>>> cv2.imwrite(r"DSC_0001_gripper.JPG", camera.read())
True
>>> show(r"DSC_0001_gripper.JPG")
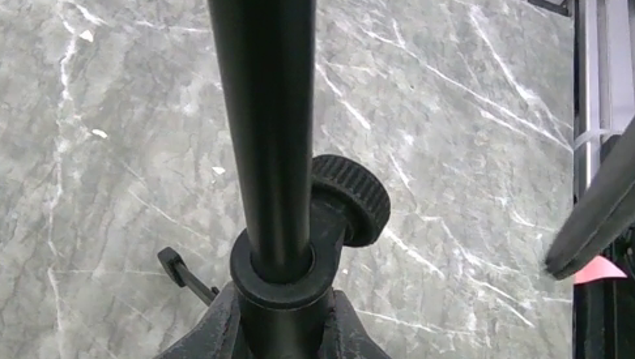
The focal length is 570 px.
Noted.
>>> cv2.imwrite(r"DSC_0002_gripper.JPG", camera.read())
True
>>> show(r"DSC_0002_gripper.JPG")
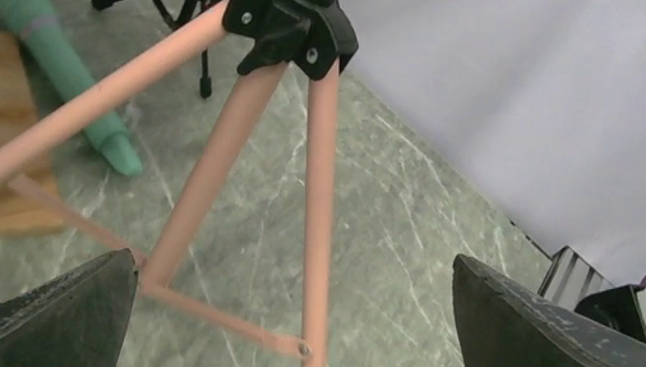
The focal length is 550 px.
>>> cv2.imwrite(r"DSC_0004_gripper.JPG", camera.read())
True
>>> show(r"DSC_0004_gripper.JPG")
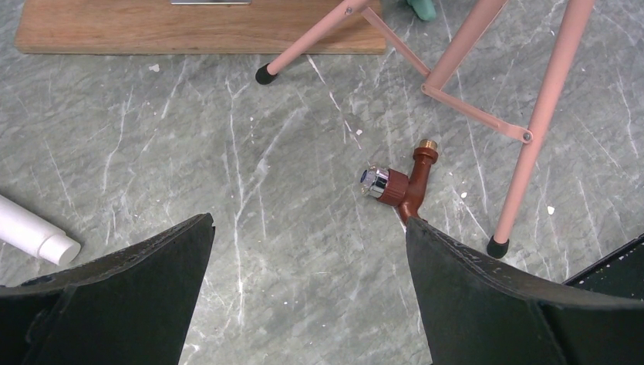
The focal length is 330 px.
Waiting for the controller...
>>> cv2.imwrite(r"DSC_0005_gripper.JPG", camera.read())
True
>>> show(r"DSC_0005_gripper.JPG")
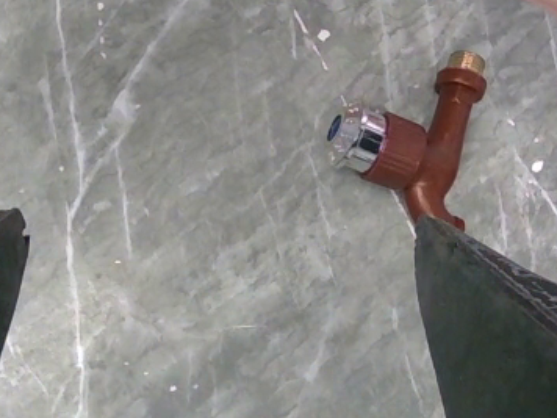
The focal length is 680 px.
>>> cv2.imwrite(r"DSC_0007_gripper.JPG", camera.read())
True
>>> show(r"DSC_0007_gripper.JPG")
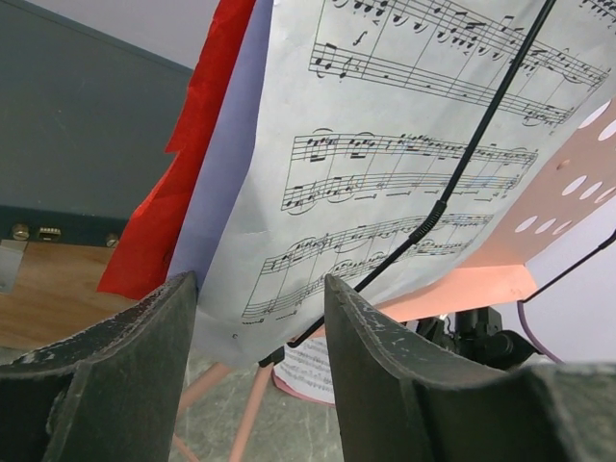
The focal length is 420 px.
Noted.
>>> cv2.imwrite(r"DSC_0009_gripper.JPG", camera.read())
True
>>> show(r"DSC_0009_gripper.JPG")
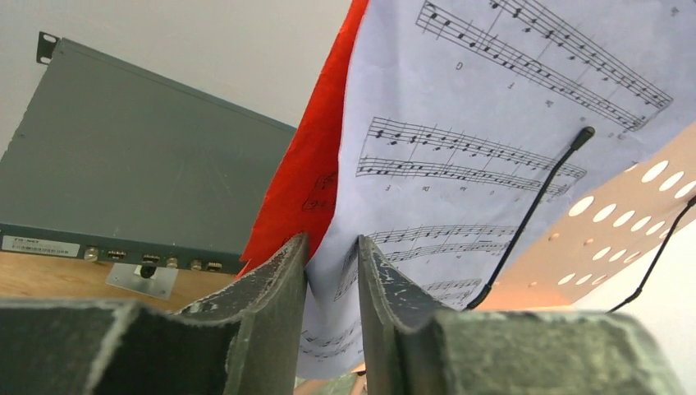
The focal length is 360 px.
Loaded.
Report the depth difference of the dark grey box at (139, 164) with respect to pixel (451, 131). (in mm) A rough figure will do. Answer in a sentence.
The range offset of the dark grey box at (139, 164) beyond pixel (451, 131) is 235 millimetres.
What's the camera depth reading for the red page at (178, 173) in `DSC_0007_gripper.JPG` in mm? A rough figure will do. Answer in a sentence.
The distance from the camera to the red page at (178, 173) in `DSC_0007_gripper.JPG` is 121 millimetres.
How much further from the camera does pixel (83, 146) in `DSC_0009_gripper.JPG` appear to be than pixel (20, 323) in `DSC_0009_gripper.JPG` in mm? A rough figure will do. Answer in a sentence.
Depth-wise, pixel (83, 146) in `DSC_0009_gripper.JPG` exceeds pixel (20, 323) in `DSC_0009_gripper.JPG` by 318 millimetres.
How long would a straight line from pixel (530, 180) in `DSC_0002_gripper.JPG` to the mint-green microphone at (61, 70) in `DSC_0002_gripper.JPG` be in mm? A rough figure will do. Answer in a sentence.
The mint-green microphone at (61, 70) in `DSC_0002_gripper.JPG` lies at a distance from pixel (530, 180) in `DSC_0002_gripper.JPG` of about 618 millimetres.
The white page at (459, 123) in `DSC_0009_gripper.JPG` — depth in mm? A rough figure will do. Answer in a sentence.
The scene depth at the white page at (459, 123) in `DSC_0009_gripper.JPG` is 142 millimetres.
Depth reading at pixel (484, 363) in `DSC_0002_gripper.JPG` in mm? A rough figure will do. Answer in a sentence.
The z-distance from the camera to pixel (484, 363) in `DSC_0002_gripper.JPG` is 120 millimetres.
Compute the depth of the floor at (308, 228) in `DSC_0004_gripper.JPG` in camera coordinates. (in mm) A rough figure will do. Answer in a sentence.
The depth of the floor at (308, 228) in `DSC_0004_gripper.JPG` is 362 millimetres.
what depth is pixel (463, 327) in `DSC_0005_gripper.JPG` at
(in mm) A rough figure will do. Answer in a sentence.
The distance from the camera to pixel (463, 327) in `DSC_0005_gripper.JPG` is 120 millimetres.
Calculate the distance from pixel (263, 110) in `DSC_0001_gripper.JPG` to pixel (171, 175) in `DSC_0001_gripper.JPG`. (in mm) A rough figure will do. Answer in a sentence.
Measured in 3D, the distance from pixel (263, 110) in `DSC_0001_gripper.JPG` to pixel (171, 175) in `DSC_0001_gripper.JPG` is 249 millimetres.
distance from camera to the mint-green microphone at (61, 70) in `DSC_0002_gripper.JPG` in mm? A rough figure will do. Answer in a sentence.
In camera coordinates, the mint-green microphone at (61, 70) in `DSC_0002_gripper.JPG` has a depth of 490 millimetres.
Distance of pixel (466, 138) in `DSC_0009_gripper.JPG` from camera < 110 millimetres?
No
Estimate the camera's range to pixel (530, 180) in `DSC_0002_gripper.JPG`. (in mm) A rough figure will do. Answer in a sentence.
The depth of pixel (530, 180) in `DSC_0002_gripper.JPG` is 792 millimetres.
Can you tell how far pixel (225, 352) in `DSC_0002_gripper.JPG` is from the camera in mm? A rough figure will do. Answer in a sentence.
The camera's distance to pixel (225, 352) in `DSC_0002_gripper.JPG` comes out to 417 millimetres.
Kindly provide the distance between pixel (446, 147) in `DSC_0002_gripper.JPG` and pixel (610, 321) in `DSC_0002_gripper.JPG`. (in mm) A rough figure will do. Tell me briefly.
Straight-line distance, pixel (446, 147) in `DSC_0002_gripper.JPG` to pixel (610, 321) in `DSC_0002_gripper.JPG`: 412 millimetres.
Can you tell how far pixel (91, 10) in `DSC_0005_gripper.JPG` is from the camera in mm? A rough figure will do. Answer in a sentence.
The distance between the lens and pixel (91, 10) in `DSC_0005_gripper.JPG` is 368 millimetres.
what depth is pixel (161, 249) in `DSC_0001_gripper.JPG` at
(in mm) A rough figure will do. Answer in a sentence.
The camera sees pixel (161, 249) in `DSC_0001_gripper.JPG` at a depth of 277 millimetres.
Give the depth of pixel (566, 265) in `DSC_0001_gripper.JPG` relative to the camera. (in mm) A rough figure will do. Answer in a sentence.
From where the picture was taken, pixel (566, 265) in `DSC_0001_gripper.JPG` is about 109 millimetres away.
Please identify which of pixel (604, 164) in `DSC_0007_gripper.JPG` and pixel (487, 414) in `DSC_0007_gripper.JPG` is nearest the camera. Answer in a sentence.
The nearer to the camera, of pixel (604, 164) in `DSC_0007_gripper.JPG` and pixel (487, 414) in `DSC_0007_gripper.JPG`, is pixel (487, 414) in `DSC_0007_gripper.JPG`.
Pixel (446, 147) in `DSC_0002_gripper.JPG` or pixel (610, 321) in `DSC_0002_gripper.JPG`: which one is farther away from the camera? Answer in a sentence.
Seen from the camera, of pixel (446, 147) in `DSC_0002_gripper.JPG` and pixel (610, 321) in `DSC_0002_gripper.JPG` the further one is pixel (446, 147) in `DSC_0002_gripper.JPG`.
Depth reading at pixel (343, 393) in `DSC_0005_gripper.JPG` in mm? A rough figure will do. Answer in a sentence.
Pixel (343, 393) in `DSC_0005_gripper.JPG` appears at a camera distance of 353 millimetres.
